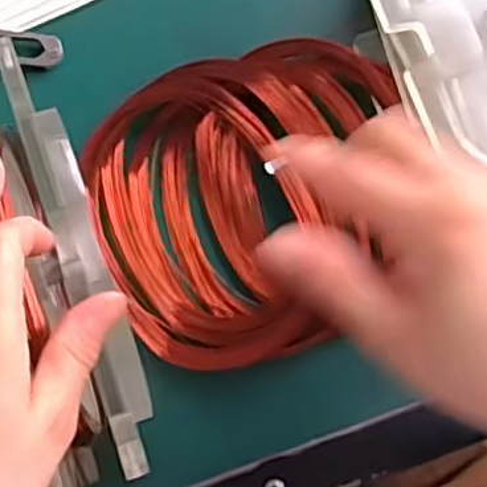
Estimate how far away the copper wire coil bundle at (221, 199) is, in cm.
40.2
